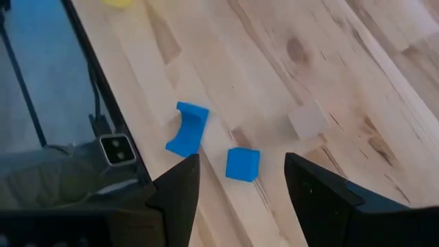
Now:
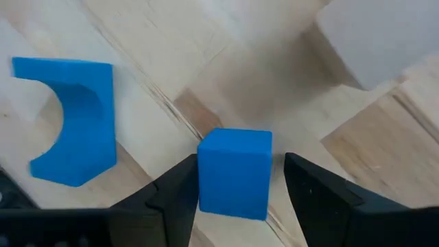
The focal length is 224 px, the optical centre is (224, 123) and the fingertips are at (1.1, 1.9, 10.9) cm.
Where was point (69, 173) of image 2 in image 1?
[180, 151]
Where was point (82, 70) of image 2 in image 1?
[200, 110]
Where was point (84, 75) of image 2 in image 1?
[200, 112]
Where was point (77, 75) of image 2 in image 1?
[198, 111]
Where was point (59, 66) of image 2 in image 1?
[191, 107]
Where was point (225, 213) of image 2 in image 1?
[235, 178]
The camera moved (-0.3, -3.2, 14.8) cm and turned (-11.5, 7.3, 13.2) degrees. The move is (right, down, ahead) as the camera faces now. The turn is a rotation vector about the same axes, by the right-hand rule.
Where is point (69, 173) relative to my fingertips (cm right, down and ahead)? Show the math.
In image 1: (180, 151)
Lens distortion: small
With the camera's turn undone = (180, 151) rotated by (11.5, -7.3, -13.2) degrees = (153, 119)
Parallax in x = 153 - 69 = 84 px
Pixels from centre = 153 - 224 = -71 px
Depth = (focal length * move right - pixels from centre * move ahead) / parallax = (224 * (-0.3) - (-71) * 14.8) / 84 = (-67.2 - (-1050.8)) / 84 = 983.6 / 84 = 11.7 cm
Right of the camera = (x - centre x) * depth / focal length = (69 - 224) * 11.7 / 224 = -8.1 cm
Down from the camera = (y - centre y) * depth / focal length = (173 - 123) * 11.7 / 224 = 2.6 cm
Offset = (right, down, depth) - fingertips = (-8.1, 2.6, 11.7) - (1.1, 1.9, 10.9) = (-9.2, 0.7, 0.8) cm
Would closing now pinch that exact spot? no
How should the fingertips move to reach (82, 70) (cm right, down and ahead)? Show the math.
In image 1: (200, 110)
Lens distortion: small
With the camera's turn undone = (200, 110) rotated by (11.5, -7.3, -13.2) degrees = (162, 73)
Parallax in x = 162 - 82 = 80 px
Pixels from centre = 162 - 224 = -62 px
Depth = (focal length * move right - pixels from centre * move ahead) / parallax = (224 * (-0.3) - (-62) * 14.8) / 80 = (-67.2 - (-917.6)) / 80 = 850.4 / 80 = 10.6 cm
Right of the camera = (x - centre x) * depth / focal length = (82 - 224) * 10.6 / 224 = -6.7 cm
Down from the camera = (y - centre y) * depth / focal length = (70 - 123) * 10.6 / 224 = -2.5 cm
Offset = (right, down, depth) - fingertips = (-6.7, -2.5, 10.6) - (1.1, 1.9, 10.9) = (-7.8, -4.4, -0.3) cm
Would closing now pinch that exact spot? no
